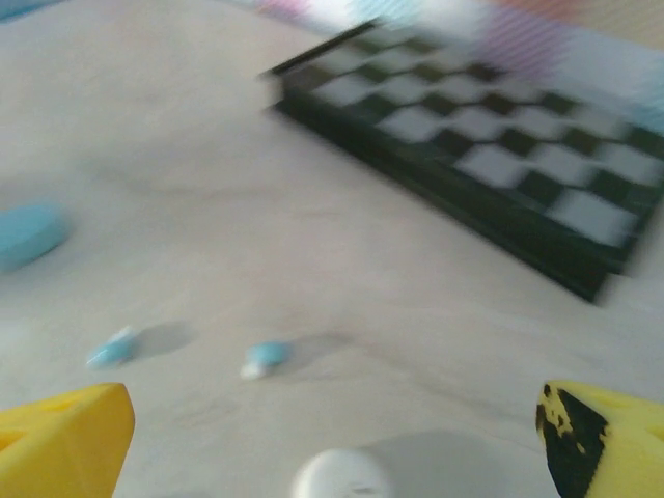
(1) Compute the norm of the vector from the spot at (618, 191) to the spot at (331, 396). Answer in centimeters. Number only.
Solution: 26.7
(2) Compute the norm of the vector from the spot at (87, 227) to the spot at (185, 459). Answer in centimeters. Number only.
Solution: 20.9
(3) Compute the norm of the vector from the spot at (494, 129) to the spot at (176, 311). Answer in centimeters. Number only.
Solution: 30.3
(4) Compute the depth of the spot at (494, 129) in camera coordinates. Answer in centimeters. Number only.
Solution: 35.6
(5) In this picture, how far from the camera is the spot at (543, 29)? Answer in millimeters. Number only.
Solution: 420
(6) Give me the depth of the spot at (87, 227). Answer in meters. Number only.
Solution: 0.336
